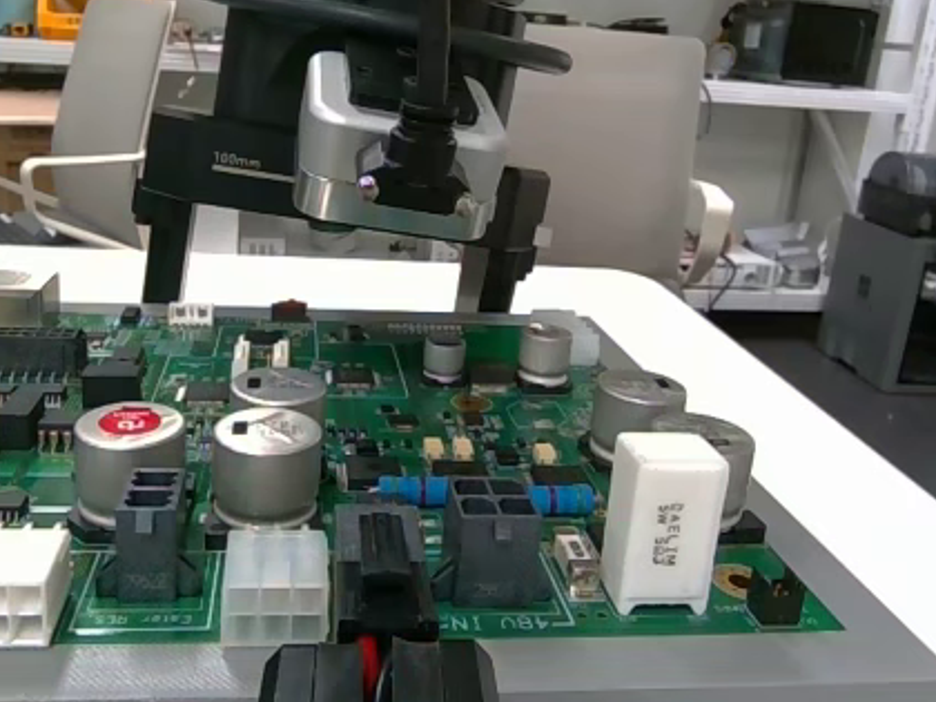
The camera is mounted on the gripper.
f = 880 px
Input: What size is the white relay along its longest edge? No need to be exact.
Output: 0.03 m
Input: will need to grip the white relay, how wide is it
No need to be exact.
Output: 0.02 m
Input: Which of these is closer to the viewer: the board or the black plug?
a) the black plug
b) the board
Output: a
